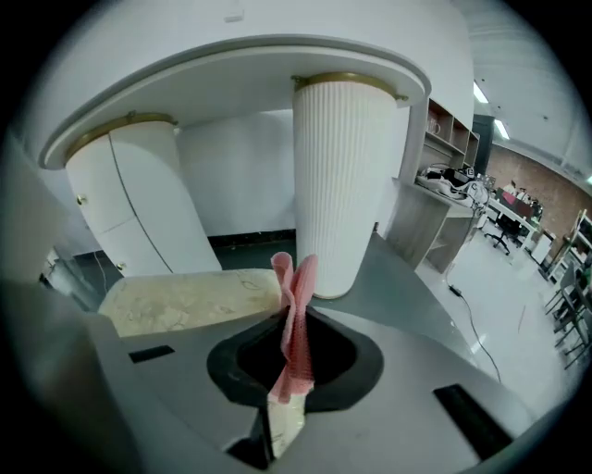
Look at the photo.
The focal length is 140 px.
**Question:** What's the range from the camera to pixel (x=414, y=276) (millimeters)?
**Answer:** Its depth is about 658mm.

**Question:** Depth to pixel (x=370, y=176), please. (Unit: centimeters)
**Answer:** Around 29.7cm.

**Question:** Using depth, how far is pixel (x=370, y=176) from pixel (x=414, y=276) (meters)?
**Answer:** They're about 0.727m apart.

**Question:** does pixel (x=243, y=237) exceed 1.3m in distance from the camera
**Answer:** no

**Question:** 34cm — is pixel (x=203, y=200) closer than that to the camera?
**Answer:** no

